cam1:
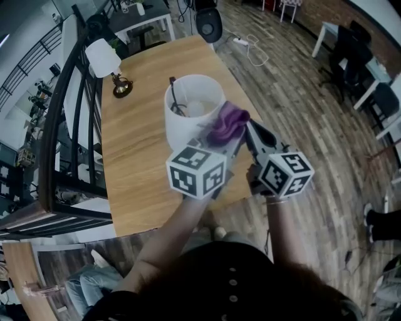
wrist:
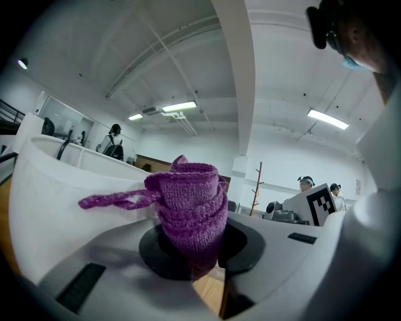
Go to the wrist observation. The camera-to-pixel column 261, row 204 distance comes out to 2.43 m.
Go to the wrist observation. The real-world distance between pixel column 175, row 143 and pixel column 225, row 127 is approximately 2.29 m.
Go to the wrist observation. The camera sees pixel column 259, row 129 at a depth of 2.88 m.
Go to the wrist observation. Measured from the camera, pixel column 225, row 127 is 3.37 m away.
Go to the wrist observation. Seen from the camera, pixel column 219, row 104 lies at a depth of 2.55 m.
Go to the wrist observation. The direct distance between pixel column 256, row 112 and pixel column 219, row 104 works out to 1.12 m.
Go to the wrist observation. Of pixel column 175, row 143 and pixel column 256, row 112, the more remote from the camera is pixel column 175, row 143.
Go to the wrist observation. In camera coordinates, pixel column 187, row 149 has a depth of 3.91 m.
